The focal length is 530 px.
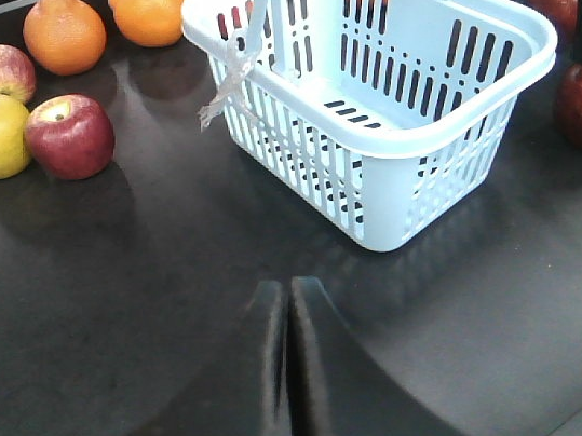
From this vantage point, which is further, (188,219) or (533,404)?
(188,219)

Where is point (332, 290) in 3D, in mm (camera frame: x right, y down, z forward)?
(33, 58, 431)

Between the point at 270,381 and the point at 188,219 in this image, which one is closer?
the point at 270,381

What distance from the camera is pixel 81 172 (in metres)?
0.515

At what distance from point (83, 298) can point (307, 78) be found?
0.326 metres

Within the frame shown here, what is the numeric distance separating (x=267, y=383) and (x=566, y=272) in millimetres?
412

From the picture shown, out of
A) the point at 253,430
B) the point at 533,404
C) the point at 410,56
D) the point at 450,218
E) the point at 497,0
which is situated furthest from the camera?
the point at 410,56

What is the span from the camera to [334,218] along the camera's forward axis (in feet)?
1.478

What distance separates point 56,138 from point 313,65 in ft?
0.909

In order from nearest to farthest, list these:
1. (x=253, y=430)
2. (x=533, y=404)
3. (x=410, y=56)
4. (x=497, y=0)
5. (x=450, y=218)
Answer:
(x=253, y=430), (x=533, y=404), (x=497, y=0), (x=450, y=218), (x=410, y=56)

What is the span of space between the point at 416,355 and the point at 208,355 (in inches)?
5.95

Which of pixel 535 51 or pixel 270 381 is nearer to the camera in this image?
pixel 270 381

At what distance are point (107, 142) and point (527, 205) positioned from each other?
39.5cm

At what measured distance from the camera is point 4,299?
45.0cm

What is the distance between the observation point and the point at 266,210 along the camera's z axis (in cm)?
49.1

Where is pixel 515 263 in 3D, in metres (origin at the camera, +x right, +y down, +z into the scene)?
(0.180, 0.036, 0.434)

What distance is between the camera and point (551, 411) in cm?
36.1

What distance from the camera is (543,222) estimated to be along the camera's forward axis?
45.8cm

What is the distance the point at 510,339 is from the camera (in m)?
0.394

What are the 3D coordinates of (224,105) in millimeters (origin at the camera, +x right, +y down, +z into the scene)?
(-51, -86, 399)

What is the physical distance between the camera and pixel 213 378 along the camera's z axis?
0.078 metres

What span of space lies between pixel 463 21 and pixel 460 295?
0.731 ft

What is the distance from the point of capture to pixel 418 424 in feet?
0.219
